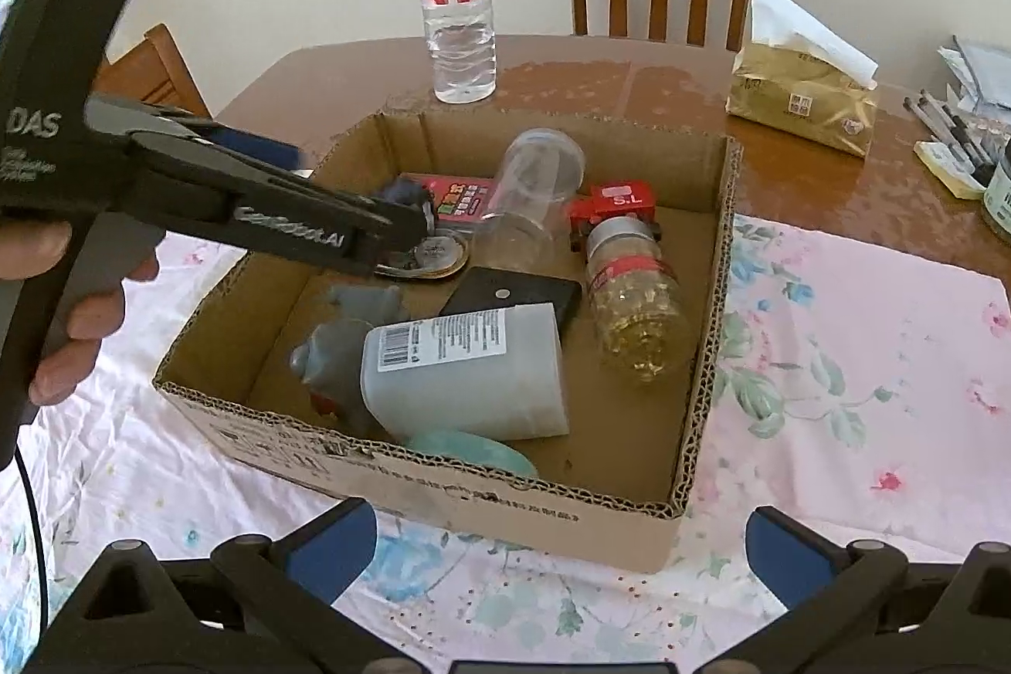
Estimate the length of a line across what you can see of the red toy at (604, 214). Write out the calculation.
Real span ≈ 5.1 cm
Edges: (569, 220), (654, 208)
Span in the image = √((654 − 569)² + (220 − 208)²) = 86 px
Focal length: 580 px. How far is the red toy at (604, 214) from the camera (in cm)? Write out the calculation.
Distance = focal length × real span ÷ span in the image = 580 × 5.1 ÷ 86 = 34.4 cm
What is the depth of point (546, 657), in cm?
23.0
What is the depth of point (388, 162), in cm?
39.2
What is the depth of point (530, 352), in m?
0.23
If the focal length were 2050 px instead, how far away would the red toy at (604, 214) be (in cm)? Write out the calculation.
Distance = focal length × real span ÷ span in the image = 2050 × 5.1 ÷ 86 = 121.6 cm
